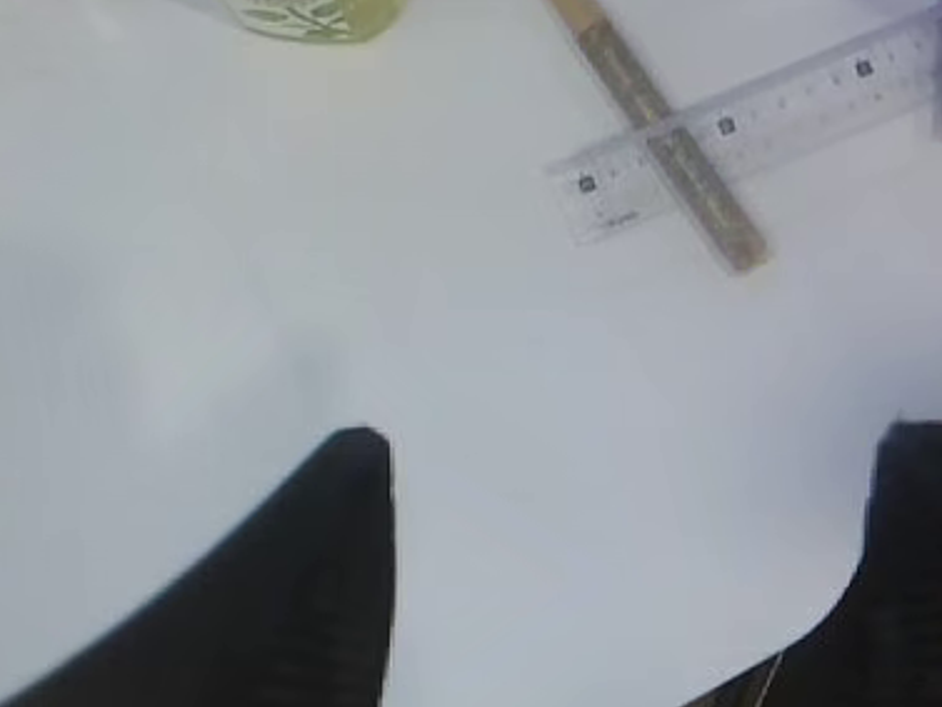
the gold glue pen distance from fingertips = 0.29 m
the ruler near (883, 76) side relative to gripper (left/right) = right
remaining stroke from the gripper tips to the ruler = 0.30 m
